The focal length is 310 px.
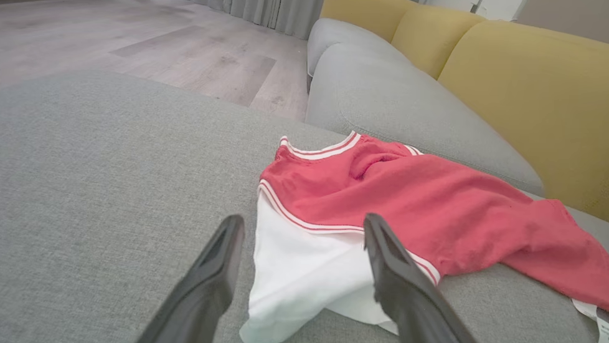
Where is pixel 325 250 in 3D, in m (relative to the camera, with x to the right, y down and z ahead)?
(0.015, 0.055, 0.209)

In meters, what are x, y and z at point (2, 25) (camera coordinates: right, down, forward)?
(-1.420, -0.690, 1.402)

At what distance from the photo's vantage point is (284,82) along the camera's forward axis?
1936 millimetres

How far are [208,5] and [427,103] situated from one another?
3.39m

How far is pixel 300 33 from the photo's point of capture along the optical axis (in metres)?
3.56

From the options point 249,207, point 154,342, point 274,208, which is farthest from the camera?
point 249,207

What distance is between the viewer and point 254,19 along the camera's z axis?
3497 mm

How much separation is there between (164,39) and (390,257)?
222.9 centimetres

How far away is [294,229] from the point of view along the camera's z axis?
215 millimetres

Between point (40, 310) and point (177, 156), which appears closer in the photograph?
point (40, 310)

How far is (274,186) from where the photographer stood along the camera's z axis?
233mm

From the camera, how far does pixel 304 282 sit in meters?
0.17

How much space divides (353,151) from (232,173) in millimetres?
127

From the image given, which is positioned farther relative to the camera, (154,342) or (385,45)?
(385,45)

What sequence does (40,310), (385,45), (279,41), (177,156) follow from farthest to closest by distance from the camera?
(279,41), (385,45), (177,156), (40,310)

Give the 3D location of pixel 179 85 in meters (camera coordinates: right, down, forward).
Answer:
(-0.567, -0.386, 1.402)

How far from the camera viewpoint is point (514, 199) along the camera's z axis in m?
0.39

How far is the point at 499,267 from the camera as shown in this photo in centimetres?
27.2

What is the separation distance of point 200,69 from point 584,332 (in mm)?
1782

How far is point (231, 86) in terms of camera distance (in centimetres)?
159.7

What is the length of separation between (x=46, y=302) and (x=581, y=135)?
1.01 meters

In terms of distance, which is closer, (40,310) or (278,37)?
(40,310)

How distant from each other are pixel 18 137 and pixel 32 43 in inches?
60.55
